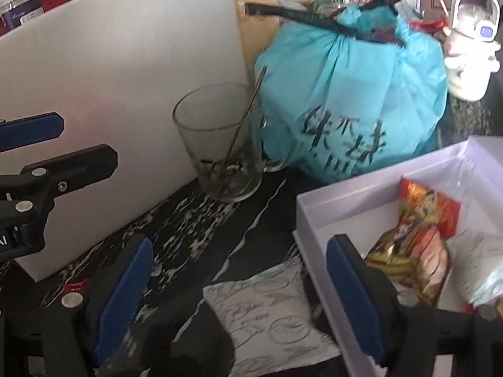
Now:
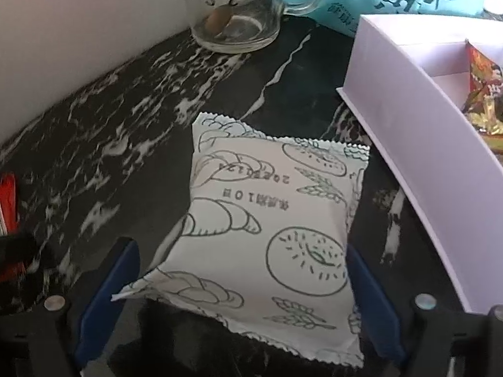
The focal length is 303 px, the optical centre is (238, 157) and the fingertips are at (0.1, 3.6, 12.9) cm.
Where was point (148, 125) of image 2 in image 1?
[173, 258]
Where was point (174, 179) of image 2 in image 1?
[188, 294]
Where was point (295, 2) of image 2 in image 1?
[272, 160]
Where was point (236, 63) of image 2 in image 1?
[230, 211]
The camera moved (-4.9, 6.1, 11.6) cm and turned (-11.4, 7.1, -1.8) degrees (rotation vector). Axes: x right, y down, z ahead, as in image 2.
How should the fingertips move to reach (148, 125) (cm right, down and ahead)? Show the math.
In image 1: (173, 258)
Lens distortion: too large to triangulate
Depth ~ 18.1 cm
Right of the camera ~ -5.6 cm
Down from the camera ~ -2.0 cm
From the fingertips = (right, down, depth) - fingertips = (-5.6, -2.0, 18.1) - (0.1, 3.6, 12.9) = (-5.7, -5.6, 5.2) cm
Would closing now pinch that exact spot? no
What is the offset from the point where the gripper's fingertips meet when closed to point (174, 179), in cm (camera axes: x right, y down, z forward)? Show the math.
In image 1: (188, 294)
Lens distortion: too large to triangulate
Depth ~ 15.6 cm
Right of the camera = (x - centre x) * depth / focal length = (174 - 238) * 15.6 / 303 = -3.3 cm
Down from the camera = (y - centre y) * depth / focal length = (179 - 157) * 15.6 / 303 = 1.1 cm
From the fingertips = (right, down, depth) - fingertips = (-3.3, 1.1, 15.6) - (0.1, 3.6, 12.9) = (-3.4, -2.5, 2.7) cm
Would closing now pinch that exact spot? no
